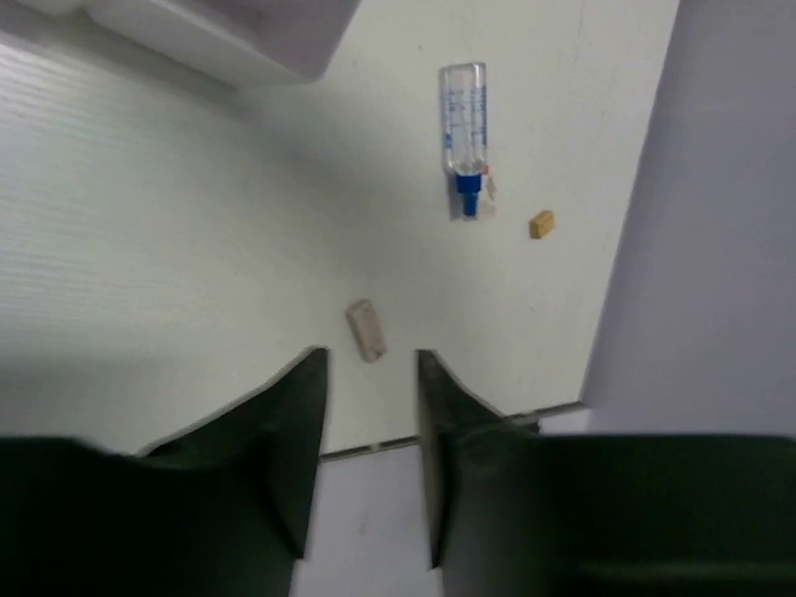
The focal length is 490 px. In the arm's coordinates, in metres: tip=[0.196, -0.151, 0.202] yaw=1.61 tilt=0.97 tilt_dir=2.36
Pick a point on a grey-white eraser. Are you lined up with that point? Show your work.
Grey-white eraser: pixel (363, 317)
Going straight down, the gripper lands at: (137, 266)
Offset right in the picture ≈ 0.164 m
Offset up in the picture ≈ -0.067 m
Picture right, in the arm's axes = (cos(yaw), sin(yaw)) = (cos(1.61), sin(1.61)) = (-0.039, 0.999)
Picture up, in the arm's axes = (-sin(yaw), cos(yaw)) = (-0.999, -0.039)
Move = offset right × picture right + offset up × picture up = 0.164 × (-0.039, 0.999) + (-0.067) × (-0.999, -0.039) = (0.061, 0.166) m
Goal = tip + move = (0.196, -0.151) + (0.061, 0.166) = (0.257, 0.015) m
Distance to move = √(0.061² + 0.166²) = 0.177 m
Lined up (within 0.02 m)? 0.177 ≥ 0.02, so no
